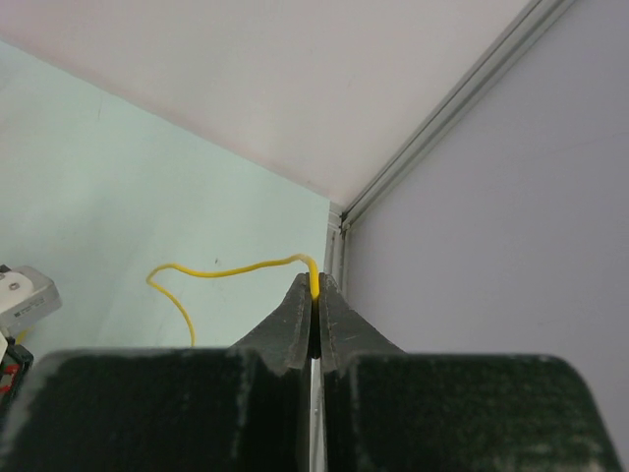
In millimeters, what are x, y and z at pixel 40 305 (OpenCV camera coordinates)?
(-205, 49, 280)

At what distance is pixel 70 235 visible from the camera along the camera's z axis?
46.6cm

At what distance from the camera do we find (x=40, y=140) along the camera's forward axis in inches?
20.48

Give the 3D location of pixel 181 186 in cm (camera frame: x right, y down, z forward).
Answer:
(-21.5, -8.1, 59.9)

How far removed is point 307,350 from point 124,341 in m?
0.422

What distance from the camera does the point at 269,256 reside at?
608mm

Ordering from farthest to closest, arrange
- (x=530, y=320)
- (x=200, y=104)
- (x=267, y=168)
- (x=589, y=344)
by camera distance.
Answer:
1. (x=267, y=168)
2. (x=200, y=104)
3. (x=530, y=320)
4. (x=589, y=344)

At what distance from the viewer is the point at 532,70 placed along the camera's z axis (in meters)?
0.495

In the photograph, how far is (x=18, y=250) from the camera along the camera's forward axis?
1.402ft

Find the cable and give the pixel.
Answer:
(229, 272)

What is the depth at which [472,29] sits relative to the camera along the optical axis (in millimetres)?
534

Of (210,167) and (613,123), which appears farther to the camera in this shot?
(210,167)

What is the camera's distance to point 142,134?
2.034ft

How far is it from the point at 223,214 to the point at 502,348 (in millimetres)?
432

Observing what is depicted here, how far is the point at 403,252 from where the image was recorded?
1.934 feet

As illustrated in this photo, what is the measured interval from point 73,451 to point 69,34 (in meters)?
0.732

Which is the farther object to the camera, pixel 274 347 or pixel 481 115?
pixel 481 115

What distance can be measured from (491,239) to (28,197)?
22.04 inches
